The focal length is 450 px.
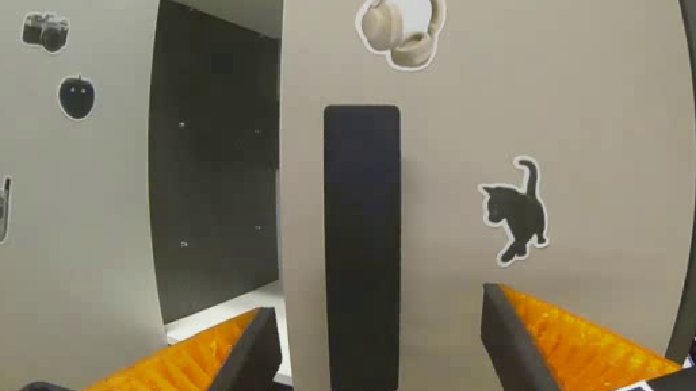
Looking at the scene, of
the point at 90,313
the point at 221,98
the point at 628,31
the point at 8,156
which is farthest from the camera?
the point at 221,98

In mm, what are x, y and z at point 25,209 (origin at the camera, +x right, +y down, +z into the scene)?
(-281, 30, 302)

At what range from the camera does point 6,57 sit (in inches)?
10.18

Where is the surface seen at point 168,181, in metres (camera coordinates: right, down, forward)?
(-0.209, -0.011, 0.474)

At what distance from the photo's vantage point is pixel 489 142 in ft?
0.777

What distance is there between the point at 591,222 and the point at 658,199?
0.050 meters

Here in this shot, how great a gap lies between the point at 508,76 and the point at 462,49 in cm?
3.3

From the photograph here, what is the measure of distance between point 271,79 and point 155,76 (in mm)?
235

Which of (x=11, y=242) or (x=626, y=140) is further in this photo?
(x=11, y=242)

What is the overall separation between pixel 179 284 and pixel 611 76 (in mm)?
515

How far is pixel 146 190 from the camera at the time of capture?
0.437m

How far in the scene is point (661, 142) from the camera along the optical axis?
0.708 feet

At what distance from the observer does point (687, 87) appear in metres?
0.205

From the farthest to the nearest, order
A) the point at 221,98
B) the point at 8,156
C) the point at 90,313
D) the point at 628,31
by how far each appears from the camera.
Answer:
1. the point at 221,98
2. the point at 90,313
3. the point at 8,156
4. the point at 628,31

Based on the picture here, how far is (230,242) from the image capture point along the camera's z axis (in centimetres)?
59.4

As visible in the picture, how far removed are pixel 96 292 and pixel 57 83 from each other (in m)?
0.236

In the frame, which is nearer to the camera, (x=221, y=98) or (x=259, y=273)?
(x=221, y=98)

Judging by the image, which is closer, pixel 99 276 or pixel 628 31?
pixel 628 31

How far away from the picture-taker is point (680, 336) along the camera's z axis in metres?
0.224

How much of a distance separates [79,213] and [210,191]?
0.667 ft

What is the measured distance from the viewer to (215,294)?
1.876ft

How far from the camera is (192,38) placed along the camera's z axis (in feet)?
1.545

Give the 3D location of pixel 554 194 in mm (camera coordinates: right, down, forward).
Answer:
(121, 3, 235)
